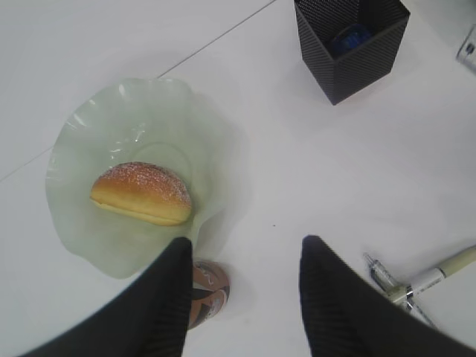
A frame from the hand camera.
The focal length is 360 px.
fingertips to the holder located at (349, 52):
right by 8.9 cm, up by 5.1 cm, forward by 22.0 cm
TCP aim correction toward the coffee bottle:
left by 2.8 cm, down by 15.3 cm
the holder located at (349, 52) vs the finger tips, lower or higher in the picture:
higher
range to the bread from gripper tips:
27.6 cm
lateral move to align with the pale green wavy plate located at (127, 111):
left by 13.7 cm
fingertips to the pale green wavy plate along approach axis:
33.0 cm
